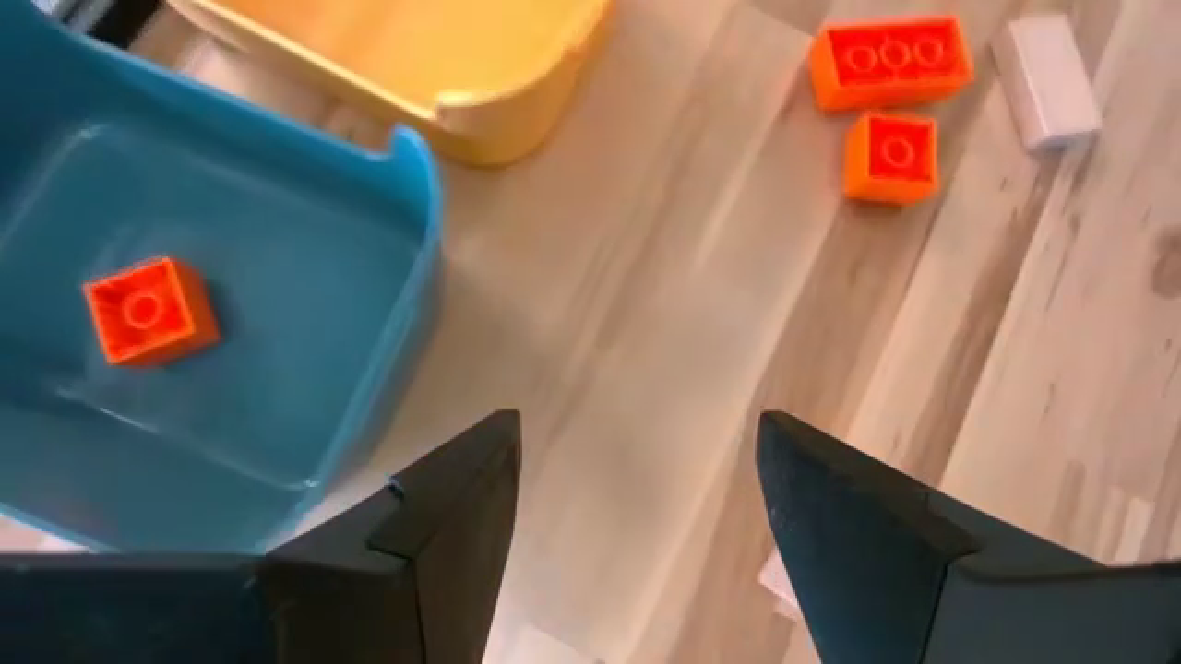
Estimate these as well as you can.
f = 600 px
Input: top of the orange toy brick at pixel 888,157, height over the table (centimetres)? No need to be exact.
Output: ~2 centimetres
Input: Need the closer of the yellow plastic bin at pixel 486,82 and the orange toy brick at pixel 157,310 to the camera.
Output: The orange toy brick
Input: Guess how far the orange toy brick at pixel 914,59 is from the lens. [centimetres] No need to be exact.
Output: ~27 centimetres
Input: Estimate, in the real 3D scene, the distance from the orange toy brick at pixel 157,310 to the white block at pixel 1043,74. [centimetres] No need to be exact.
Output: ~40 centimetres
